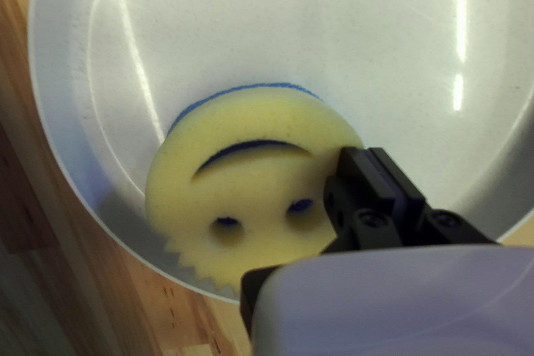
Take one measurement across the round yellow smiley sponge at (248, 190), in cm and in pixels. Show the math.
Real span: about 9.9 cm
Opposite edges: (196, 272), (310, 94)
Span in the image = sqrt((310 - 196)^2 + (272 - 94)^2) = 211 px
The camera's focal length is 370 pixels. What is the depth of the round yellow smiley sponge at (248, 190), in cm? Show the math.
Distance from the camera = focal length * real span / span in the image = 370 * 9.9 / 211 = 17.4 cm
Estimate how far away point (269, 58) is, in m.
0.175
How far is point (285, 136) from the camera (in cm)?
14.9
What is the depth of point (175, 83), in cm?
18.1
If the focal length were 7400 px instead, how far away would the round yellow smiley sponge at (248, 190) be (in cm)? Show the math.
Distance from the camera = focal length * real span / span in the image = 7400 * 9.9 / 211 = 347.2 cm
